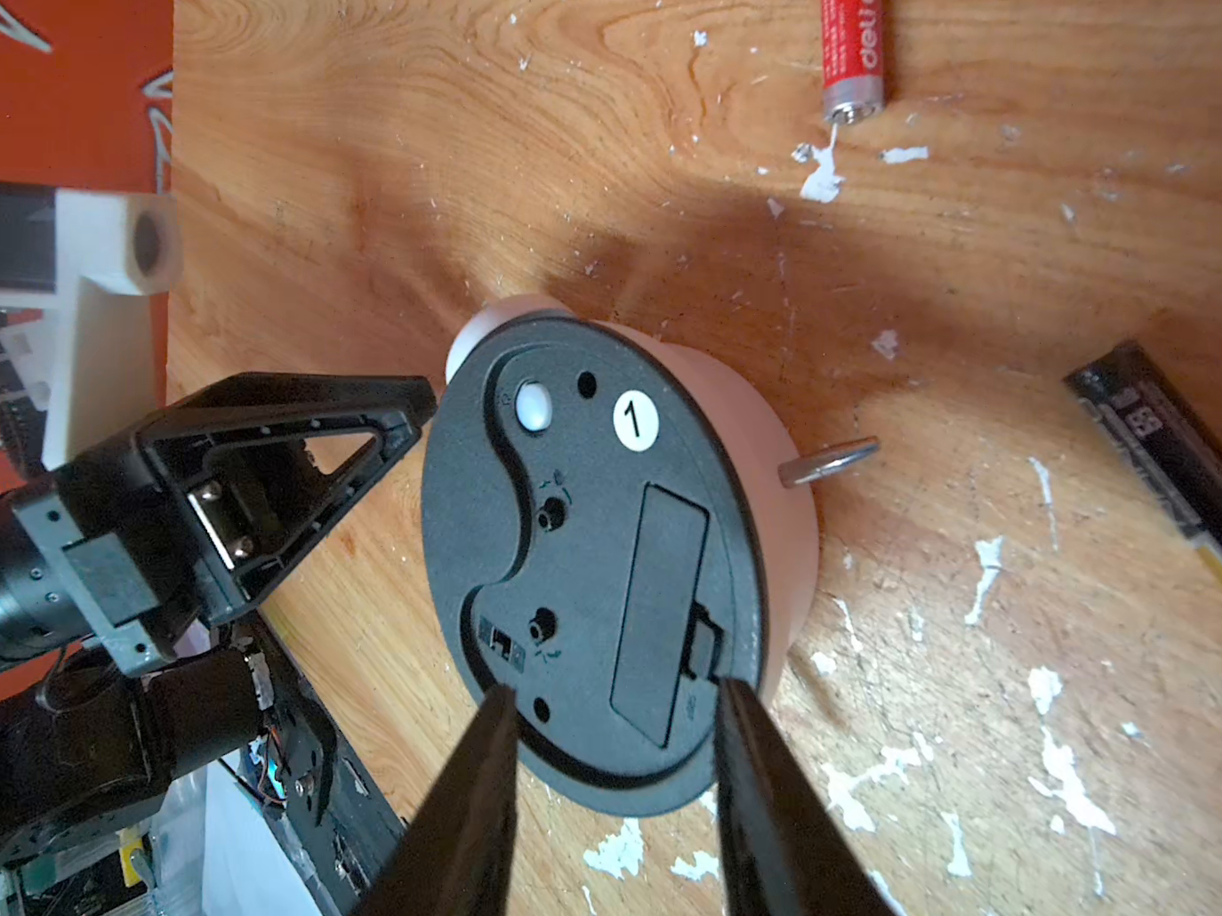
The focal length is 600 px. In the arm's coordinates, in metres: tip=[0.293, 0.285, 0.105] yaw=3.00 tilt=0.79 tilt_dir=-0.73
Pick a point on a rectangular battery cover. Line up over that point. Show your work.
Rectangular battery cover: pixel (659, 605)
Where the gripper would land: (740, 631)
Error right in the image ≈ -0.020 m
Error up in the image ≈ -0.001 m
Image right, in the arm's axes = (cos(yaw), sin(yaw)) = (cos(3.00), sin(3.00)) = (-0.990, 0.141)
Image up, in the arm's axes = (-sin(yaw), cos(yaw)) = (-0.141, -0.990)
Move = error right · image right + error up · image up = -0.020 · (-0.990, 0.141) + (-0.001) · (-0.141, -0.990) = (0.020, -0.002) m
Goal = tip + move = (0.293, 0.285) + (0.020, -0.002) = (0.313, 0.283) m
Distance to move = √(0.020² + (-0.002)²) = 0.02010 m
Lined up already (within 0.02 m)? 0.02010 ≥ 0.02, so no
